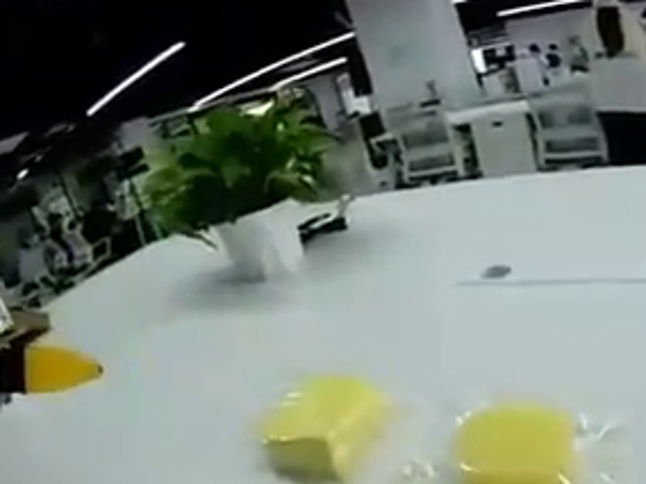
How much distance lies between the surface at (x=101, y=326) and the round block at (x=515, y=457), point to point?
~100.4cm
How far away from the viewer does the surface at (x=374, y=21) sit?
~545.8cm
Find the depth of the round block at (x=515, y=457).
~24.7cm
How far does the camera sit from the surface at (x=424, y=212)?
~102.9cm
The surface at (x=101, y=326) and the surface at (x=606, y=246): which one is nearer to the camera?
the surface at (x=606, y=246)
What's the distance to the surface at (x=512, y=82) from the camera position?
~517.4cm
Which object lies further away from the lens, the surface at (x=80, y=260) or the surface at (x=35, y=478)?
the surface at (x=80, y=260)
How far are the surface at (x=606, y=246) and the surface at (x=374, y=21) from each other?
~560.3cm
